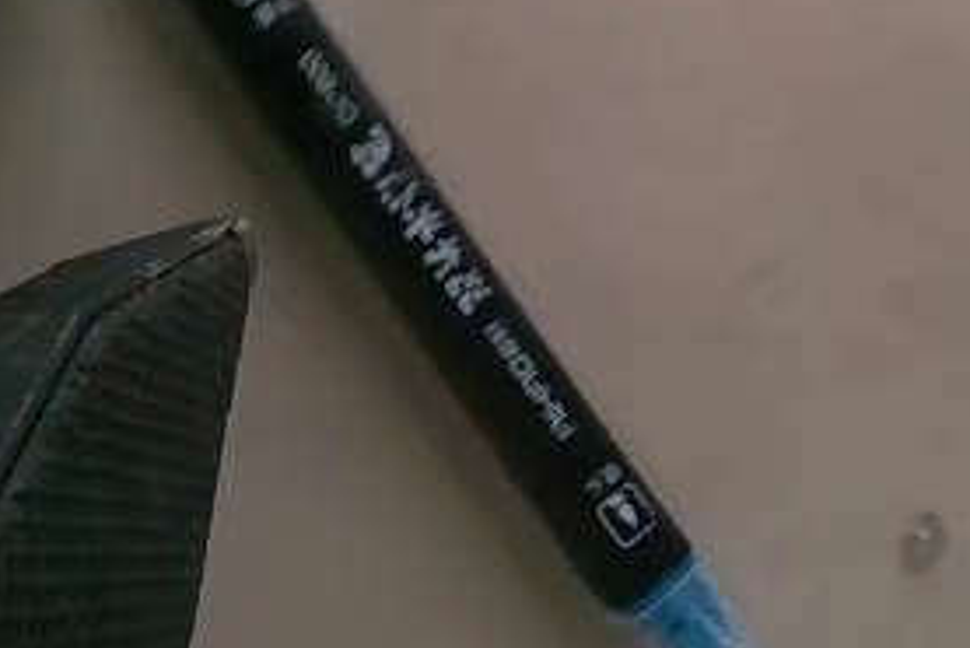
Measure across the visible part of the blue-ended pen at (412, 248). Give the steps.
Physical size ≈ 1.1 cm
Opposite edges: (376, 274), (457, 218)
Apparent size = √((457 − 376)² + (274 − 218)²) = 98 px
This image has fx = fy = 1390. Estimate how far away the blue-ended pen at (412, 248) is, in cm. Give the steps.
Distance = focal length × physical size / apparent size = 1390 × 1.1 / 98 = 15.6 cm
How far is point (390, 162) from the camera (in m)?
0.152
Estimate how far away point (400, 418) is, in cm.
15.6
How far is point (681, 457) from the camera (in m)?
0.158
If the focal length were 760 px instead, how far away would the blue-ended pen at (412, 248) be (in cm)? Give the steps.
Distance = focal length × physical size / apparent size = 760 × 1.1 / 98 = 8.5 cm
